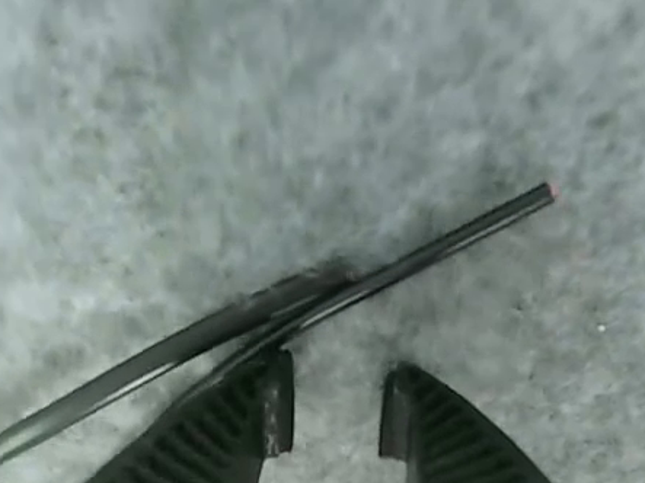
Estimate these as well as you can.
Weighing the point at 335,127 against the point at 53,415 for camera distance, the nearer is the point at 335,127.
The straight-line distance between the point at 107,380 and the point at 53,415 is 1.5 centimetres.
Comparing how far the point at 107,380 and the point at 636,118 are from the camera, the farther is the point at 107,380.
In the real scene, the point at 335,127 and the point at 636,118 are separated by 4.8 centimetres, point to point.
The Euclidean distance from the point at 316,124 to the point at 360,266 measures 2.7 centimetres.
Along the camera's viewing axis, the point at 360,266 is 11.9 centimetres out.
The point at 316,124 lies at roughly 10.9 centimetres from the camera.
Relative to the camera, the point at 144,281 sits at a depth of 12.2 centimetres.
